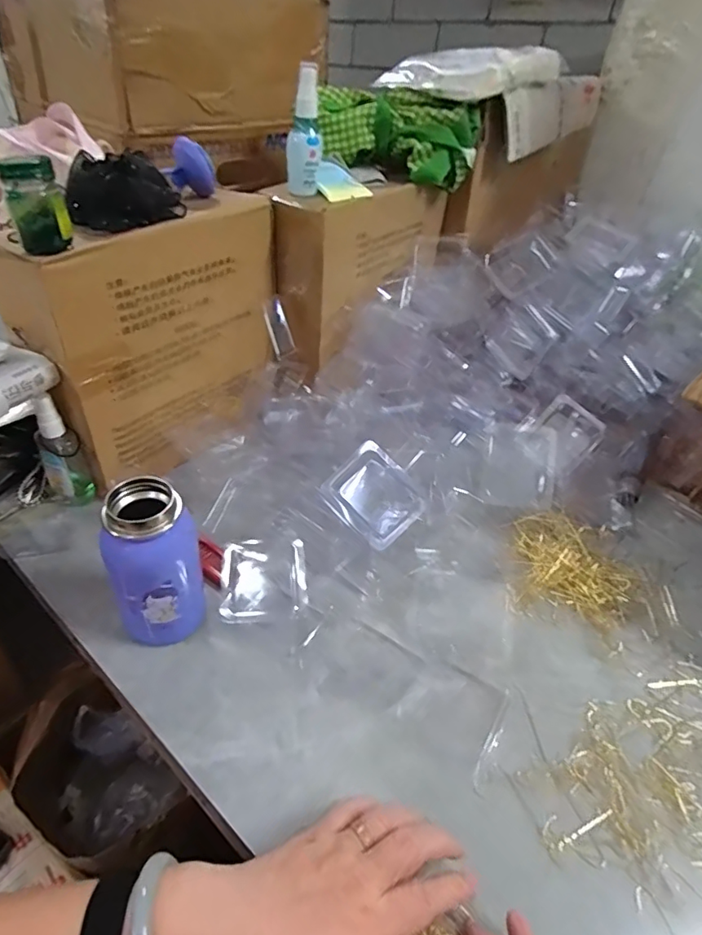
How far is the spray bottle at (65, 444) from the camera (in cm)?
55.6
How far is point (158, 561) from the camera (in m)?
0.405
